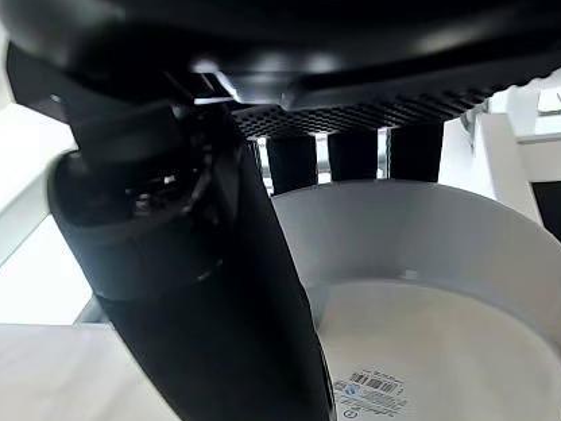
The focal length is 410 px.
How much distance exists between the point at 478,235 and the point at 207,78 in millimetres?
81

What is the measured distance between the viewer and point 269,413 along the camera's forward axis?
0.069m

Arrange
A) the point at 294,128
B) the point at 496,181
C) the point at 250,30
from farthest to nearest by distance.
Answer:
the point at 496,181
the point at 294,128
the point at 250,30

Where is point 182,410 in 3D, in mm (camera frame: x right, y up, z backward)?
(-17, -35, -68)

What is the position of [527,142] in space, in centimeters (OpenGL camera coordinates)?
(38.3, 10.5, -62.2)

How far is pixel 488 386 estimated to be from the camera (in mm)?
106

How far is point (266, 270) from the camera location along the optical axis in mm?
62

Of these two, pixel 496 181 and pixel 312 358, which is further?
pixel 496 181

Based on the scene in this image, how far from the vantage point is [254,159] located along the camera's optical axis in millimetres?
67

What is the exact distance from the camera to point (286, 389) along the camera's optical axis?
6.8 cm

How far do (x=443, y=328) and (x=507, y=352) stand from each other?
1.9 cm

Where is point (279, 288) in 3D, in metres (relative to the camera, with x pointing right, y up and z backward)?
(0.000, -0.013, -0.065)

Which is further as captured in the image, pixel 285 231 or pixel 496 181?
pixel 496 181

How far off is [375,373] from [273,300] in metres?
0.059

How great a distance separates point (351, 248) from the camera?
97mm

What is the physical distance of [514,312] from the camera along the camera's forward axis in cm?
9.3

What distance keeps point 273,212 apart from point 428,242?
0.049 metres

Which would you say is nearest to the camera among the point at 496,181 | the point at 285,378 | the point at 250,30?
the point at 250,30

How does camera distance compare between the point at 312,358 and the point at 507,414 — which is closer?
the point at 312,358

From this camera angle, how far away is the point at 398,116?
7.8 cm

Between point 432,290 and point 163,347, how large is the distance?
6.1 cm

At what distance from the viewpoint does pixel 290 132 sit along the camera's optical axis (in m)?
0.092

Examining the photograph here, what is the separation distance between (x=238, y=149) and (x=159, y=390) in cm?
4.2
